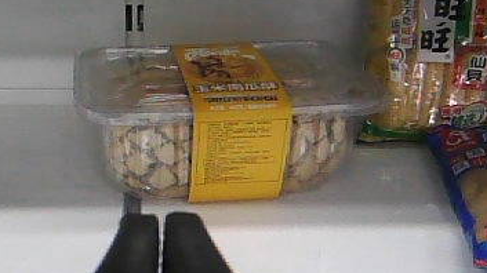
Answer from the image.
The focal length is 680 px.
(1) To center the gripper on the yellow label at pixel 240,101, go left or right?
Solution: Right
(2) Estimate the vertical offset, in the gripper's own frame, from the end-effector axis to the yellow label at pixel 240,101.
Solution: 0.115 meters down
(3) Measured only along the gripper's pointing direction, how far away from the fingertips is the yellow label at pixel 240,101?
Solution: 0.361 meters
